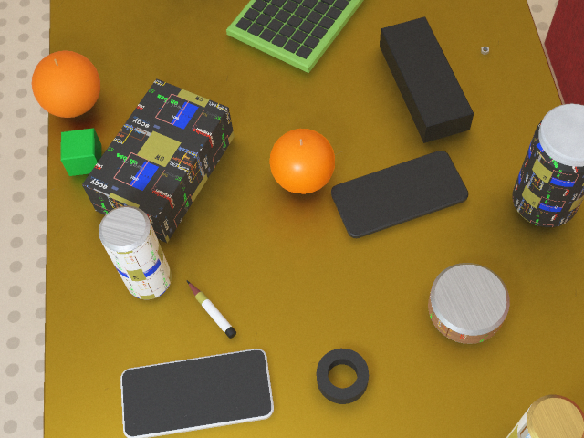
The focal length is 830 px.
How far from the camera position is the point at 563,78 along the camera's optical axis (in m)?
1.783

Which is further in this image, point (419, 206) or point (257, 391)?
point (419, 206)

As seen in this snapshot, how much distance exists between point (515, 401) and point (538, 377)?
0.038 meters

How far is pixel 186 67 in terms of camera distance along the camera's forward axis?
110.9 centimetres

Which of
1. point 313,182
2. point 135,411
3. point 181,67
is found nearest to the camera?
point 135,411

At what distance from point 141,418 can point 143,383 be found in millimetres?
38

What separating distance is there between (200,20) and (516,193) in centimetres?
49.1

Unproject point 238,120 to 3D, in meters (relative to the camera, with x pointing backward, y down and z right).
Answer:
(-1.065, -0.125, -0.068)

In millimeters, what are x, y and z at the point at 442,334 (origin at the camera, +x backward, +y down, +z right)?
(-919, 127, 165)

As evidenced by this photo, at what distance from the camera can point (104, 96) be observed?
109.3 centimetres

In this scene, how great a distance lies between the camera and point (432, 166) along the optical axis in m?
1.011

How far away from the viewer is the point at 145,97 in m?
1.008

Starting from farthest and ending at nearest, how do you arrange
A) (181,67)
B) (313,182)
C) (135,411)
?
1. (181,67)
2. (313,182)
3. (135,411)

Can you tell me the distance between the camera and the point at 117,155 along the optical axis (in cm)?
97.1

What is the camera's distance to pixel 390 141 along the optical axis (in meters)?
1.040

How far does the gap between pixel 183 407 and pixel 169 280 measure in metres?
0.148

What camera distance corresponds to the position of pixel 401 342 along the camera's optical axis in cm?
91.7

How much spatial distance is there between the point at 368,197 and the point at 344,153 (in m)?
0.073

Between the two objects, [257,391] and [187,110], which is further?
[187,110]

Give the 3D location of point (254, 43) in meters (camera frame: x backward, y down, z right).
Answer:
(-1.109, -0.233, -0.050)

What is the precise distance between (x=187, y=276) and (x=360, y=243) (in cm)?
20.5

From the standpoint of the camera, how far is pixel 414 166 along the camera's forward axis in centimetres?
101.2

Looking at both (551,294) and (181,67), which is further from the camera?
(181,67)
